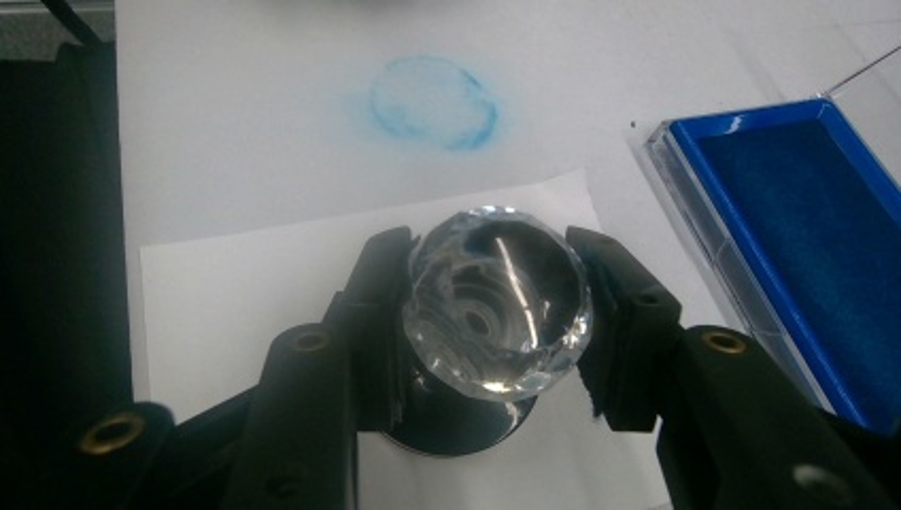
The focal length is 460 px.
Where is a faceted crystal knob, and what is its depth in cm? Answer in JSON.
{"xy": [498, 302], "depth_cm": 8.8}
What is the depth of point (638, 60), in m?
0.208
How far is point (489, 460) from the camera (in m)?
0.126
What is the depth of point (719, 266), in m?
0.166
